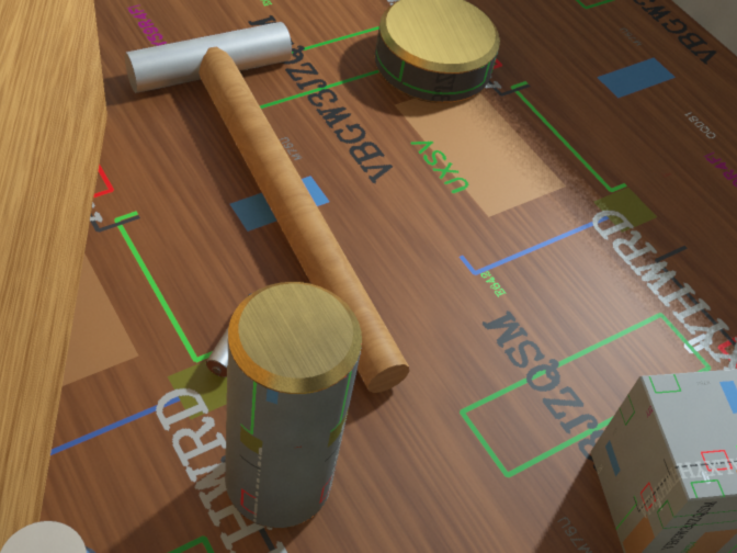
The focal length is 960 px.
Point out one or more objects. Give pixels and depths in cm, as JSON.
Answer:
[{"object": "hammer", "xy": [273, 169], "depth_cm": 57.7}, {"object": "can", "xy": [287, 399], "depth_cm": 36.6}]

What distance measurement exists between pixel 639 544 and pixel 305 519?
161 millimetres

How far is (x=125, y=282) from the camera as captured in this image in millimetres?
542

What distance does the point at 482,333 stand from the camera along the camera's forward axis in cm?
55.2

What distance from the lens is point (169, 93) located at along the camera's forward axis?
0.642 meters

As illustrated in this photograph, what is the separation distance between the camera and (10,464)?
0.389 metres

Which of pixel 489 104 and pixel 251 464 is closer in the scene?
pixel 251 464

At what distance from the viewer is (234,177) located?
603 mm

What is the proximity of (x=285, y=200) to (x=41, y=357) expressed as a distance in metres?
0.180

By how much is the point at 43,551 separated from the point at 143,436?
0.508ft

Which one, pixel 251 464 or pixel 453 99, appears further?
pixel 453 99

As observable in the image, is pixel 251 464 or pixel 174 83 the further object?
pixel 174 83

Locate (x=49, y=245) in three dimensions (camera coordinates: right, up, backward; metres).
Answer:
(-0.151, 0.015, -0.452)

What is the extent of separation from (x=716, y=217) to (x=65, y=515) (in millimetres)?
442

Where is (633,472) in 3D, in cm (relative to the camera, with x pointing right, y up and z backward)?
(12.8, -9.5, -46.5)

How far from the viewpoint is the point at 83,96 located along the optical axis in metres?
0.531

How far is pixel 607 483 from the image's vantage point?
0.494m

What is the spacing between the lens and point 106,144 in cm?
60.7
